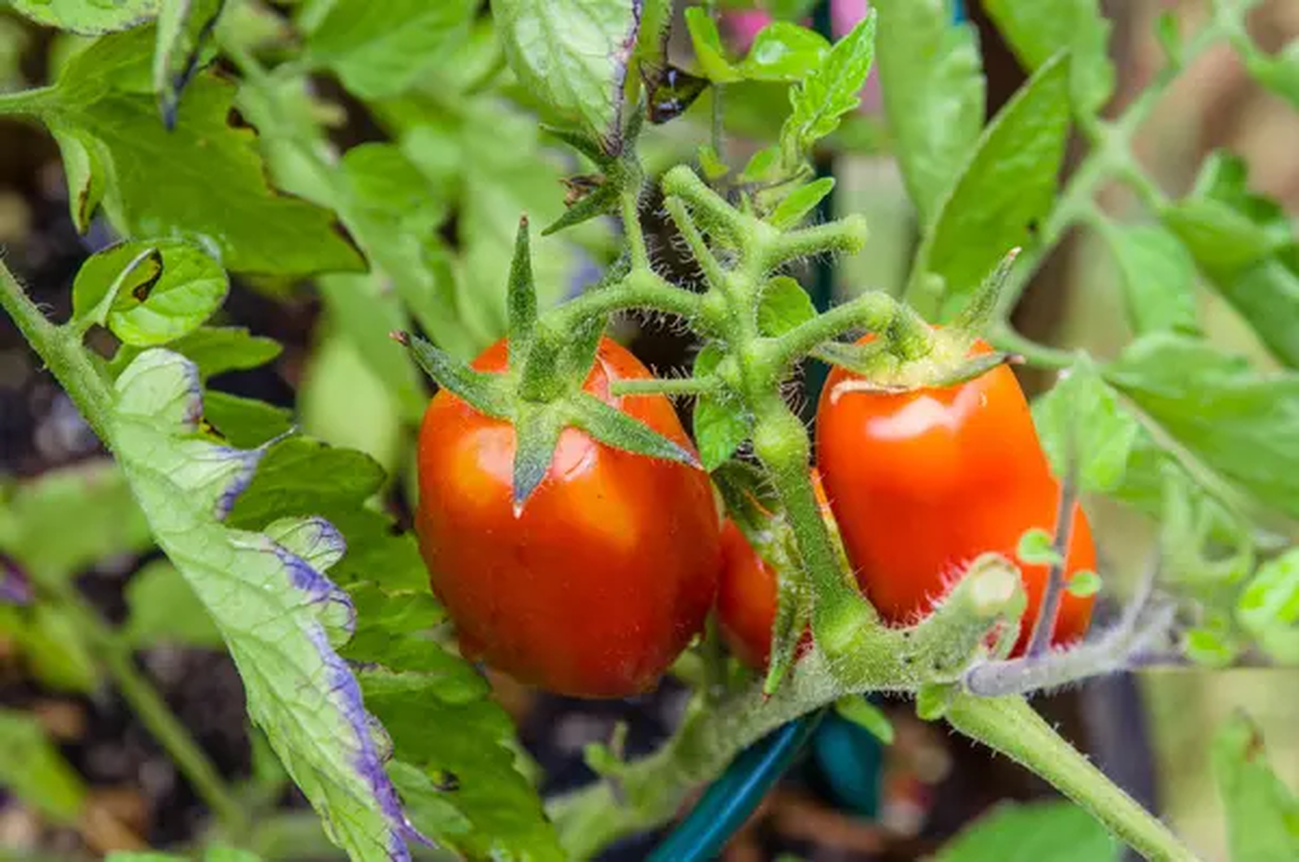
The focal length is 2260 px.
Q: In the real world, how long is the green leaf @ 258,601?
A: Approx. 2.2 inches
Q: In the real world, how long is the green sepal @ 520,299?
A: Approx. 0.7 inches
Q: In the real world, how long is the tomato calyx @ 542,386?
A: Approx. 1.5 inches
